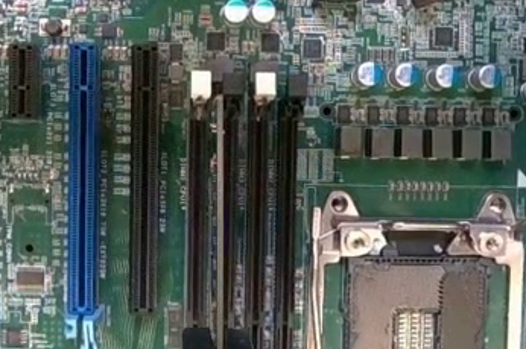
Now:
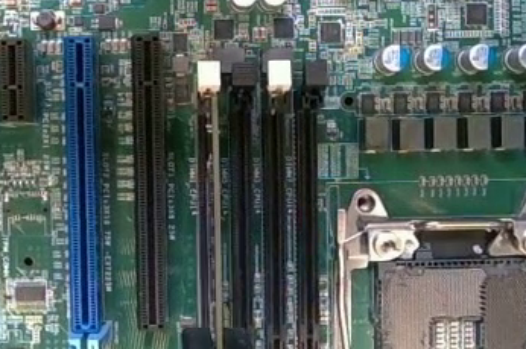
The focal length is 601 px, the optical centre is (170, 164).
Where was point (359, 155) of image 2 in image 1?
[334, 160]
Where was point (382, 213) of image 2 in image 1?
[354, 213]
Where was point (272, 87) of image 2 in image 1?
[259, 96]
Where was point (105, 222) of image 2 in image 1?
[102, 214]
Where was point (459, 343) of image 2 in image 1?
[419, 333]
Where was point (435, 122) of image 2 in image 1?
[403, 132]
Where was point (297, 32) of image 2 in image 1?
[282, 47]
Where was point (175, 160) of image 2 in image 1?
[168, 159]
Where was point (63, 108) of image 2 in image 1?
[66, 108]
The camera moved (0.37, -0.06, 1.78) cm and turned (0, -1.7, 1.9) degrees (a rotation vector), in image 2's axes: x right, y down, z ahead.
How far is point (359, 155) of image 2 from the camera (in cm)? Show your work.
In image 1: (334, 160)
Lens distortion: small
With the camera's turn undone = (334, 160) rotated by (0, 1.7, -1.9) degrees = (353, 154)
Parallax in x = 353 - 359 = -6 px, too small to triangulate
Depth by eye ≈ 18.8 cm
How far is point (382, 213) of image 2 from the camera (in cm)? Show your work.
In image 1: (354, 213)
Lens distortion: small
With the camera's turn undone = (354, 213) rotated by (0, 1.7, -1.9) degrees = (375, 207)
Parallax in x = 375 - 382 = -7 px, too small to triangulate
Depth by eye ≈ 18.7 cm
